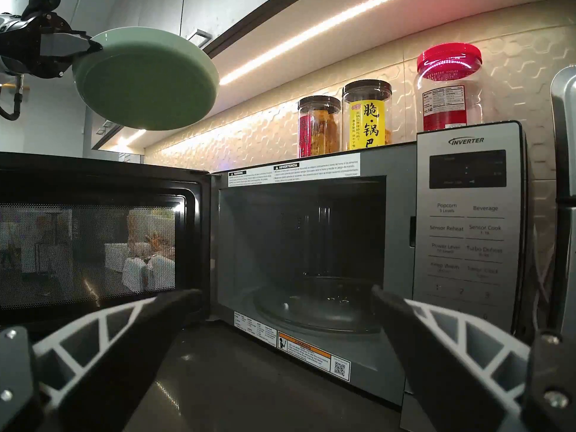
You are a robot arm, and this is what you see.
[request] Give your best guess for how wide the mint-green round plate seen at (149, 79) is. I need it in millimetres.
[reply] Approximately 167 millimetres.
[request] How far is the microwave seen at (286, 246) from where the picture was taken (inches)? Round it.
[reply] 28 inches from the camera.
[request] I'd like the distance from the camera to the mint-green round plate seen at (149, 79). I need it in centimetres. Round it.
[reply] I'd say 32 centimetres.
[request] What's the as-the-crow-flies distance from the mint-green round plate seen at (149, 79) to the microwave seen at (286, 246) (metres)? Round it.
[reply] About 0.49 metres, straight-line.
